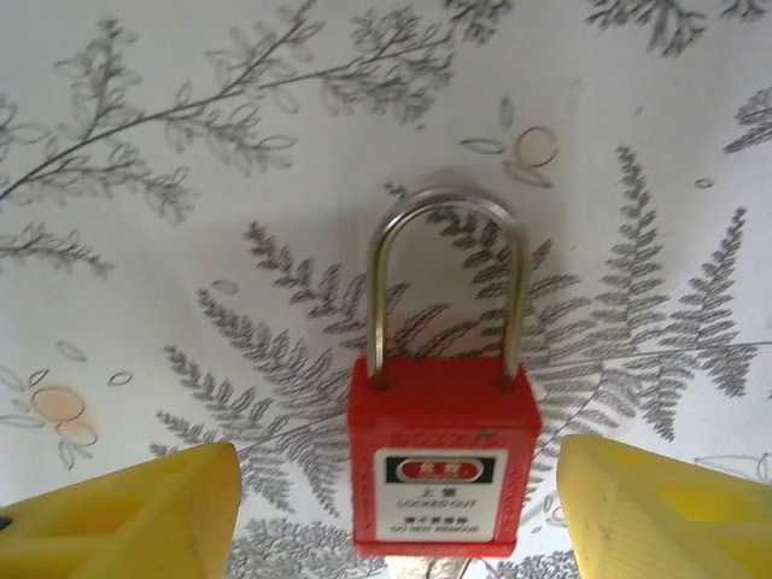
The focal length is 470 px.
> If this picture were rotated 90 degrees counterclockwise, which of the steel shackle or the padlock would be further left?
The steel shackle
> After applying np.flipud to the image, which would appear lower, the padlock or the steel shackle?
The steel shackle
